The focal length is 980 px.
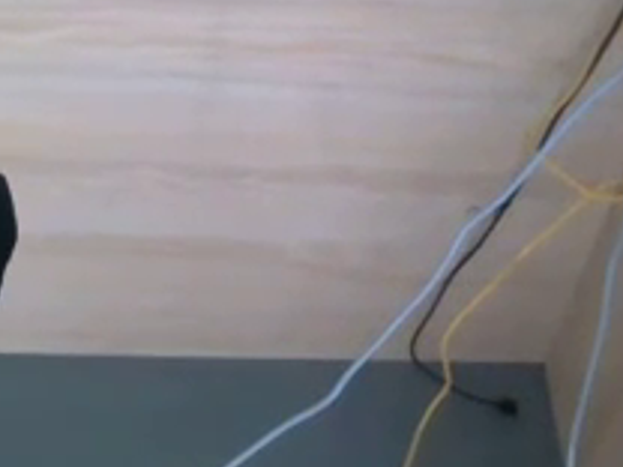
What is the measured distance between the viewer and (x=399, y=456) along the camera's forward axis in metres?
1.088

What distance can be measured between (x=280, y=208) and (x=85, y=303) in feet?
0.821

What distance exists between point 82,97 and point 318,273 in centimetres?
31.2

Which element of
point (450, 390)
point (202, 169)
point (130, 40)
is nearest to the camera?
point (130, 40)

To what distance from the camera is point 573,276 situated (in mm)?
1074

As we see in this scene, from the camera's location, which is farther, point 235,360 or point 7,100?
point 235,360

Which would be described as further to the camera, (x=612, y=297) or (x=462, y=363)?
(x=462, y=363)

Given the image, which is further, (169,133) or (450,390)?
(450,390)

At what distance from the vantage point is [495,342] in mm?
1153

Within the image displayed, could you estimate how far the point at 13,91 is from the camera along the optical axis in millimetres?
892

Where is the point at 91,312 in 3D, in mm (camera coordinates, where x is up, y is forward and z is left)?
(-90, 1105, 236)

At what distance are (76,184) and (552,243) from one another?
47.4cm

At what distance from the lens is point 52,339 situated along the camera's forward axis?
1.135 meters

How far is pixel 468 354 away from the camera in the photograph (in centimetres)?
116.6

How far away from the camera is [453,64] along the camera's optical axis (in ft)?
2.887

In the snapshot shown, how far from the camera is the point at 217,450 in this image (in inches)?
42.51

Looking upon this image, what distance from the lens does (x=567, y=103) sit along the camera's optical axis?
913mm

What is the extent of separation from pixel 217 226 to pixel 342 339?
8.72 inches

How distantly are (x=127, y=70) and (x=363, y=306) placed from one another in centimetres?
38.0

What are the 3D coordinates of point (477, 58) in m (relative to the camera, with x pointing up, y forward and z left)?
(0.146, 0.875, -0.142)

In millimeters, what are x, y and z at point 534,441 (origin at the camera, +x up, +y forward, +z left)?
(-231, 1108, -243)

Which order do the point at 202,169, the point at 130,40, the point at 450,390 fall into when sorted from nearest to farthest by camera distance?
the point at 130,40, the point at 202,169, the point at 450,390

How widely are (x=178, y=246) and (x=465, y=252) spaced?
0.291 meters
